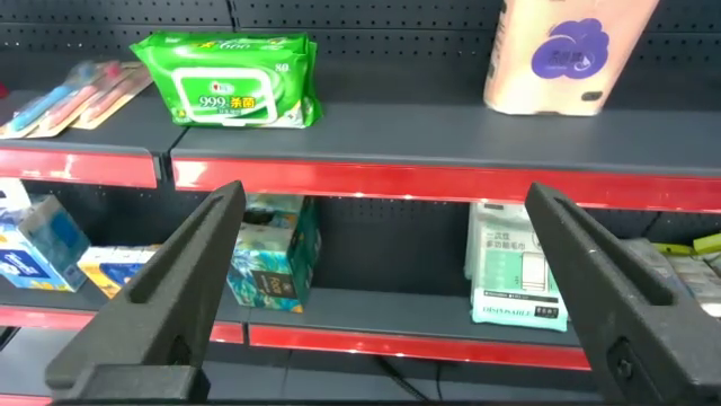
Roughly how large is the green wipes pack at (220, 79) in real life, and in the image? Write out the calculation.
Physical size ≈ 20.0 cm
Endpoints: (153, 78), (313, 81)
Apparent size = √((313 − 153)² + (81 − 78)²) = 160 px
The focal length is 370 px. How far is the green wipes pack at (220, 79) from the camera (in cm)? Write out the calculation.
Distance = focal length × physical size ÷ apparent size = 370 × 20.0 ÷ 160 = 46.2 cm
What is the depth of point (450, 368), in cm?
101.8
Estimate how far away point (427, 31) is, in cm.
62.7
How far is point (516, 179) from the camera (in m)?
0.418
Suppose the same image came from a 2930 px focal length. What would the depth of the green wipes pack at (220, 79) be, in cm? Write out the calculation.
Distance = focal length × physical size ÷ apparent size = 2930 × 20.0 ÷ 160 = 366.2 cm
